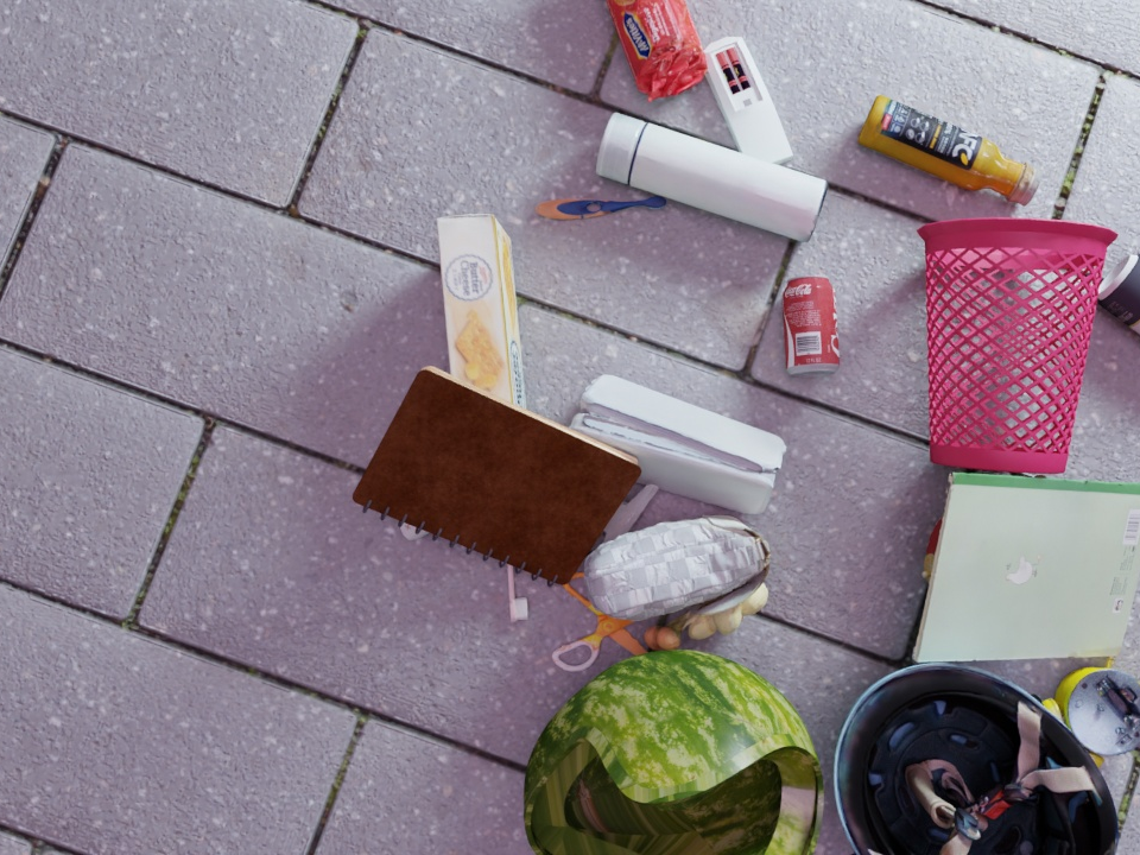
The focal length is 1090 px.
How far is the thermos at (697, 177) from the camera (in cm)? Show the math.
Opposite edges: (601, 140), (820, 212)
Actual span parallel to the image plane ~ 23.3 cm
Apparent span = sqrt((820 - 601)**2 + (212 - 140)**2) = 231 px
Distance from the camera = focal length * actual span / apparent span = 1090 * 23.3 / 231 = 109.9 cm
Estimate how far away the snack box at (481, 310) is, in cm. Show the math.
Opposite edges: (477, 214), (494, 398)
Actual span parallel to the image plane ~ 18.1 cm
Apparent span = sqrt((494 - 477)**2 + (398 - 214)**2) = 185 px
Distance from the camera = focal length * actual span / apparent span = 1090 * 18.1 / 185 = 106.6 cm
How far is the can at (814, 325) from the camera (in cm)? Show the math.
Opposite edges: (807, 276), (813, 373)
Actual span parallel to the image plane ~ 9.7 cm
Apparent span = sqrt((813 - 807)**2 + (373 - 276)**2) = 97 px
Distance from the camera = focal length * actual span / apparent span = 1090 * 9.7 / 97 = 109.0 cm
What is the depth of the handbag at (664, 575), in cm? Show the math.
Opposite edges: (582, 583), (770, 559)
Actual span parallel to the image plane ~ 18.1 cm
Apparent span = sqrt((770 - 582)**2 + (583 - 559)**2) = 190 px
Distance from the camera = focal length * actual span / apparent span = 1090 * 18.1 / 190 = 103.8 cm
